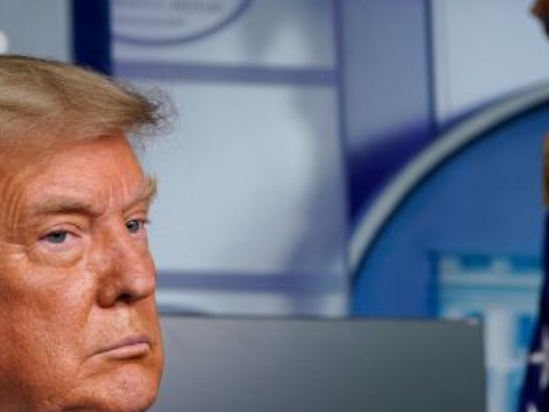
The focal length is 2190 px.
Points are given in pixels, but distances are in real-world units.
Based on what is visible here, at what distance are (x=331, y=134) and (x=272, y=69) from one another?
20 centimetres

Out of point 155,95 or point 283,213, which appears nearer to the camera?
point 155,95

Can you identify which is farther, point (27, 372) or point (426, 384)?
point (426, 384)

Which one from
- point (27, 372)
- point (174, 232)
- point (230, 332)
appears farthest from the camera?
point (174, 232)

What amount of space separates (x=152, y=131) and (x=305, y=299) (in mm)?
2685

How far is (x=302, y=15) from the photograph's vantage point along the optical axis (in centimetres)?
511

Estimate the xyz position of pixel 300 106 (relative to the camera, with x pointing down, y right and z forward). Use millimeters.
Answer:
(-230, 61, 5056)

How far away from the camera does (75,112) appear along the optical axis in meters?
2.15

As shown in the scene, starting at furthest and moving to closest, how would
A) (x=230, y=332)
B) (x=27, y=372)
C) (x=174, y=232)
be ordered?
(x=174, y=232) → (x=230, y=332) → (x=27, y=372)

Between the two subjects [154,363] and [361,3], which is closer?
[154,363]

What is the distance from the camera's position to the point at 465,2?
17.4ft

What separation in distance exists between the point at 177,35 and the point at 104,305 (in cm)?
297

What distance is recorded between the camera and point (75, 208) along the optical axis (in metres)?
2.13

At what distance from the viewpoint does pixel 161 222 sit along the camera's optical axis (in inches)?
193

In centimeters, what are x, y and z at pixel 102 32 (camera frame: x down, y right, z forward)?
(-38, -38, 480)

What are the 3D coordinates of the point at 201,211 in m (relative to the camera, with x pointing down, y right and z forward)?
(0.01, -0.17, 4.98)

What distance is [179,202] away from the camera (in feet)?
16.3

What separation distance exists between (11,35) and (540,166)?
1.62m

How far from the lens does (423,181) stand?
5.11 m

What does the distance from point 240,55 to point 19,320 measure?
300 cm

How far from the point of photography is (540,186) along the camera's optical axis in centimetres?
520

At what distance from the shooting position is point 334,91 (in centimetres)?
508

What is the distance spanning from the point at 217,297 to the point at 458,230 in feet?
1.97
